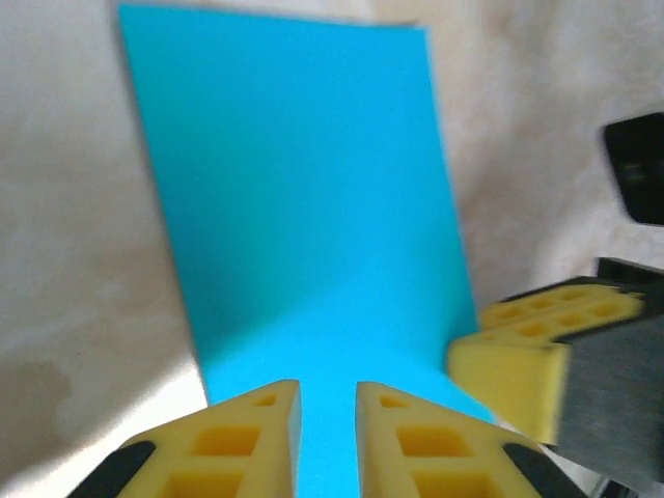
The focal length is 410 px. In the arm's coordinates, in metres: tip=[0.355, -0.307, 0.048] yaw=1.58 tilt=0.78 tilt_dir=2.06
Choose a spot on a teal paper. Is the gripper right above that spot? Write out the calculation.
Teal paper: at (292, 130)
Going straight down, the gripper lands at: (261, 363)
Offset right in the picture: about 0.011 m
Offset up in the picture: about 0.065 m
Picture right, in the arm's axes = (cos(yaw), sin(yaw)) = (cos(1.58), sin(1.58)) = (-0.009, 1.000)
Picture up, in the arm's axes = (-sin(yaw), cos(yaw)) = (-1.000, -0.009)
Move = offset right * picture right + offset up * picture up = 0.011 * (-0.009, 1.000) + 0.065 * (-1.000, -0.009) = (-0.065, 0.010) m
New position = tip + move = (0.355, -0.307) + (-0.065, 0.010) = (0.290, -0.297) m
Distance to move = sqrt((-0.065)^2 + 0.010^2) = 0.066 m
Lined up (within 0.02 m)? 0.066 >= 0.02, so no
